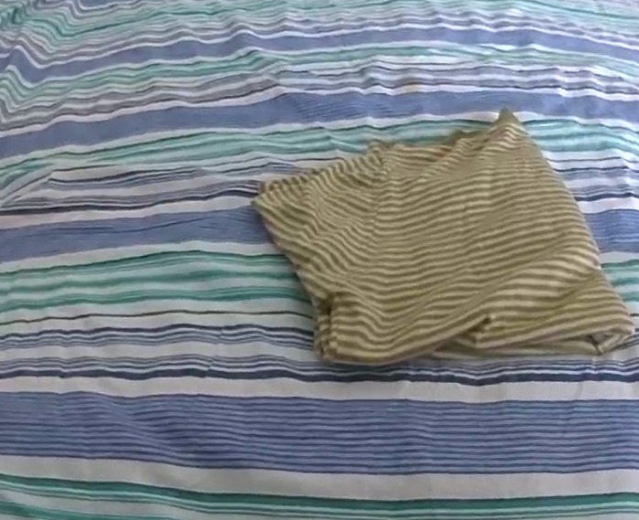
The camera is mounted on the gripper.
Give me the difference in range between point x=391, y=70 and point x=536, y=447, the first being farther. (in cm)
42.1 cm.
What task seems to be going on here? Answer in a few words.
Folding clothes
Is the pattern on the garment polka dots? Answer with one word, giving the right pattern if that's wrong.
Stripes
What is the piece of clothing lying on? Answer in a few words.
A blue, green and white sheet
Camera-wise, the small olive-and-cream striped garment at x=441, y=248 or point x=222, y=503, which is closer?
Point x=222, y=503.
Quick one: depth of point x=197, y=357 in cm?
34.5 cm.
